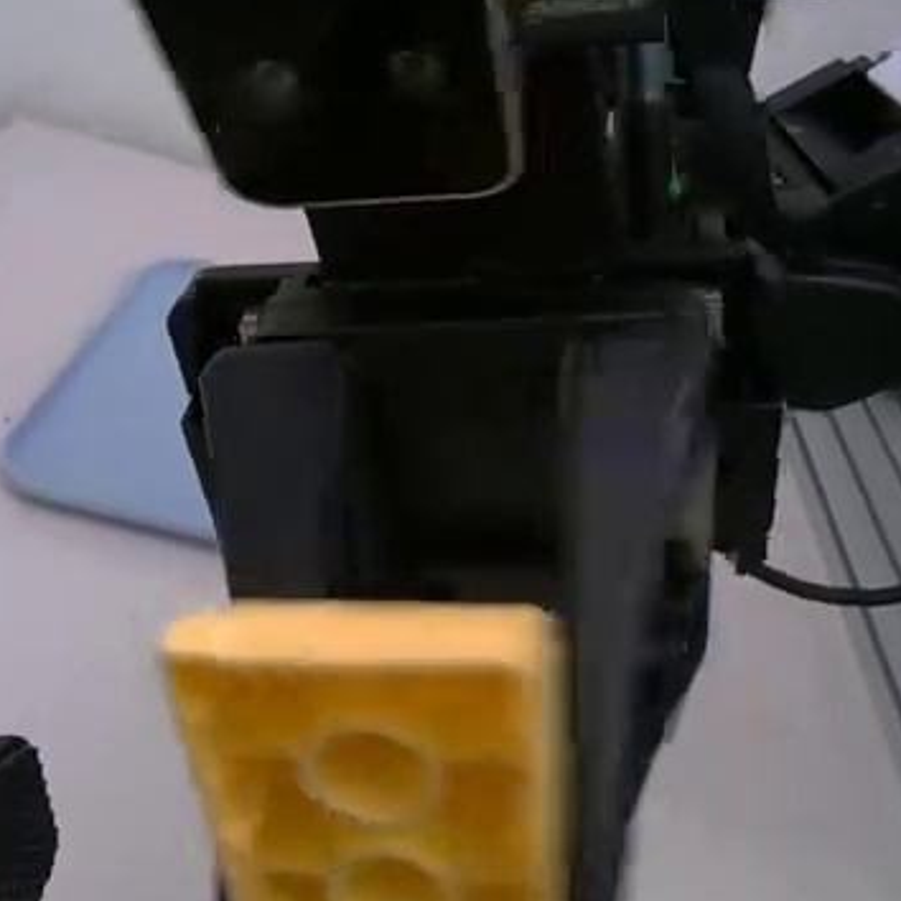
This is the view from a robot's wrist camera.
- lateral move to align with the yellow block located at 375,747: left 1.4 centimeters
